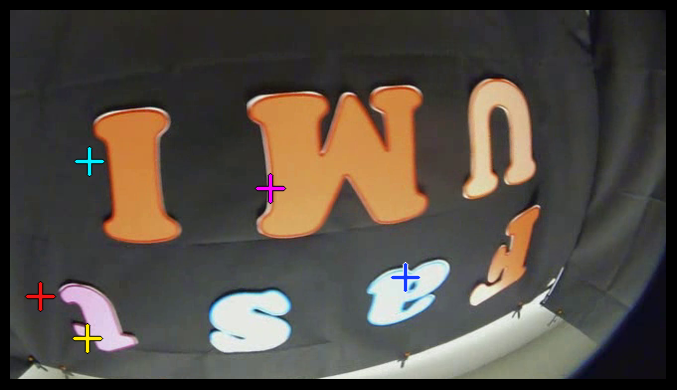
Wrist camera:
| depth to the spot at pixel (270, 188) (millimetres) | 635 |
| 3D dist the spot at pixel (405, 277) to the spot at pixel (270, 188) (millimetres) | 482 |
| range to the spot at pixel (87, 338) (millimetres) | 651 |
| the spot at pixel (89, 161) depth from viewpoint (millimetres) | 508 |
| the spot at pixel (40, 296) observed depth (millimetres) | 560 |
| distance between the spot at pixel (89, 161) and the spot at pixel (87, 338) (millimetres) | 647 |
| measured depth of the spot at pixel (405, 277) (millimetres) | 845 |
